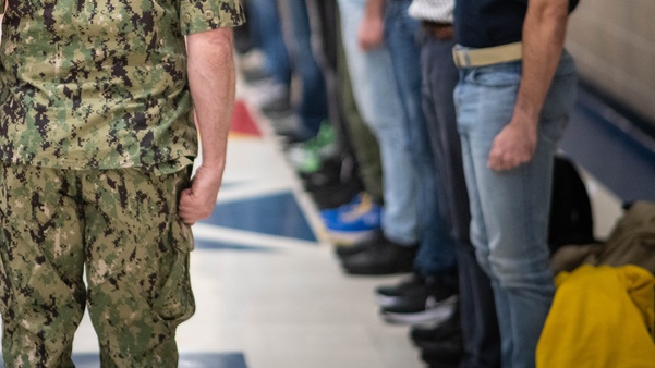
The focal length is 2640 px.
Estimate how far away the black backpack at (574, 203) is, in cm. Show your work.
Edges: (563, 154), (572, 245)
True size ≈ 28.2 cm
Size in pixels = √((572 - 563)² + (245 - 154)²) = 91 px
Depth = focal length × true size / size in pixels = 2640 × 28.2 / 91 = 818.1 cm
